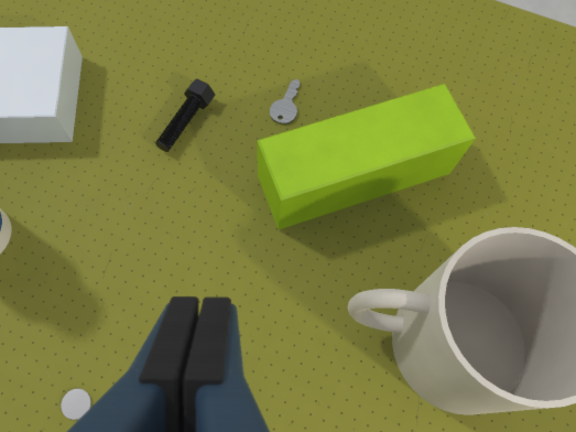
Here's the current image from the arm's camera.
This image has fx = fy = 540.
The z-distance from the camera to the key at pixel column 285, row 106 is 41 cm.
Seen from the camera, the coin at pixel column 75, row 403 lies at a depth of 32 cm.
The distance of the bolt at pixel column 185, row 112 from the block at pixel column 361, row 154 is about 14 cm.
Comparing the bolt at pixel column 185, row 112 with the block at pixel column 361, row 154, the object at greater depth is the bolt.
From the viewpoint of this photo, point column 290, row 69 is 43 cm away.
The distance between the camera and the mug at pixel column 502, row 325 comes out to 35 cm.
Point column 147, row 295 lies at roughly 35 cm from the camera.
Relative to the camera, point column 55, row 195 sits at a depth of 38 cm.
